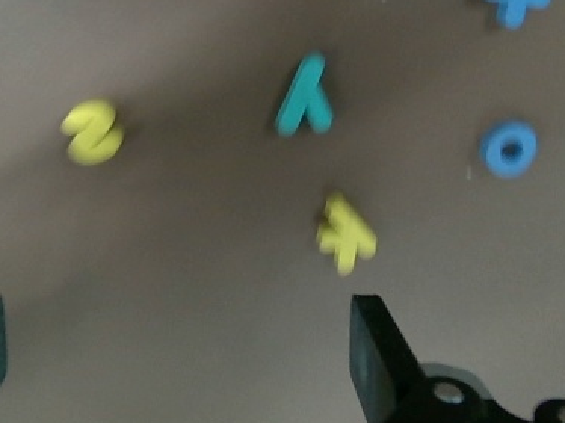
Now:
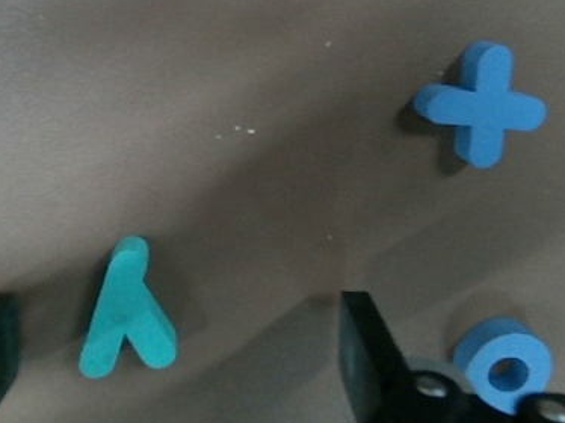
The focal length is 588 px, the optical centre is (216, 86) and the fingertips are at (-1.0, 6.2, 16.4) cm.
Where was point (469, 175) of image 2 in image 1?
[503, 33]
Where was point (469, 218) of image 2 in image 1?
[500, 58]
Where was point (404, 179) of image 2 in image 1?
[466, 32]
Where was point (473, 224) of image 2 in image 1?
[502, 62]
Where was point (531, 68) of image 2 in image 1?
out of view
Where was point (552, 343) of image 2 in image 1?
[538, 133]
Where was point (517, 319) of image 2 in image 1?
[520, 119]
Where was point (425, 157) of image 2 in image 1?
[479, 20]
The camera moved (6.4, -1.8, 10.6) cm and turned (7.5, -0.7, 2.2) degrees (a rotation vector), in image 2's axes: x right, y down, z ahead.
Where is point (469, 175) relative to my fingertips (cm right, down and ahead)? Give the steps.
In image 1: (503, 33)
Lens distortion: small
Without the rotation = (503, 33) rotated by (-7.5, 0.7, -2.2) degrees = (510, 99)
Parallax in y = 99 - 175 = -76 px
Pixels from centre = 99 - 86 = 13 px
Depth = (focal length · move down - pixels from centre · move ahead) / parallax = (588 · (-1.8) - 13 · 10.6) / (-76) = (-1058.4 - 137.8) / (-76) = -1196.2 / (-76) = 15.7 cm
Right of the camera = (x - centre x) · depth / focal length = (469 - 216) · 15.7 / 588 = 6.8 cm
Down from the camera = (y - centre y) · depth / focal length = (175 - 86) · 15.7 / 588 = 2.4 cm
Offset = (right, down, depth) - fingertips = (6.8, 2.4, 15.7) - (-1.0, 6.2, 16.4) = (7.8, -3.8, -0.7) cm
Between the fingers? no
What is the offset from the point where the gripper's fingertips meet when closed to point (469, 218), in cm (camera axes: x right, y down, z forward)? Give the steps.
In image 1: (500, 58)
Lens distortion: small
Without the rotation = (500, 58) rotated by (-7.5, 0.7, -2.2) degrees = (509, 124)
Parallax in y = 124 - 218 = -94 px
Pixels from centre = 124 - 86 = 38 px
Depth = (focal length · move down - pixels from centre · move ahead) / parallax = (588 · (-1.8) - 38 · 10.6) / (-94) = (-1058.4 - 402.8) / (-94) = -1461.2 / (-94) = 15.5 cm
Right of the camera = (x - centre x) · depth / focal length = (469 - 216) · 15.5 / 588 = 6.7 cm
Down from the camera = (y - centre y) · depth / focal length = (218 - 86) · 15.5 / 588 = 3.5 cm
Offset = (right, down, depth) - fingertips = (6.7, 3.5, 15.5) - (-1.0, 6.2, 16.4) = (7.7, -2.7, -0.9) cm
Between the fingers? no
